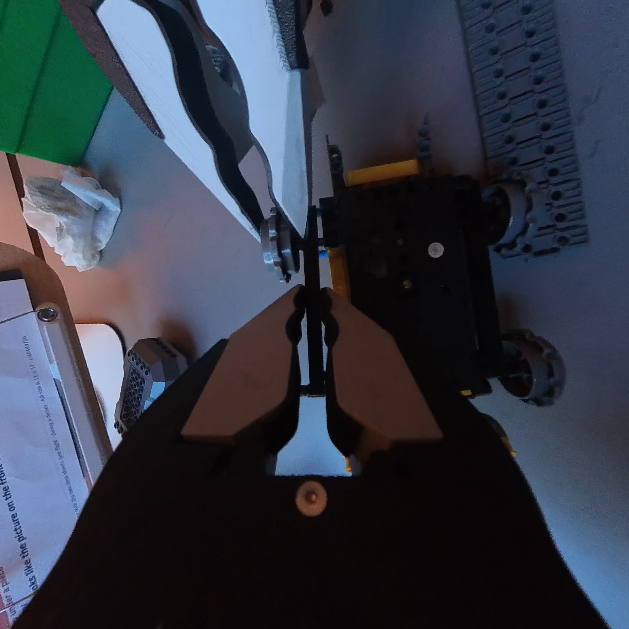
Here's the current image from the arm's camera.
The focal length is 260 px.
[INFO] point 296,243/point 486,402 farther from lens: point 486,402
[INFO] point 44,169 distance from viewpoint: 31.5 centimetres
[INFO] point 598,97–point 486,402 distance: 17.7 centimetres
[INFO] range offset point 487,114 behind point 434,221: 2.3 centimetres
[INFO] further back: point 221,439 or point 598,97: point 598,97
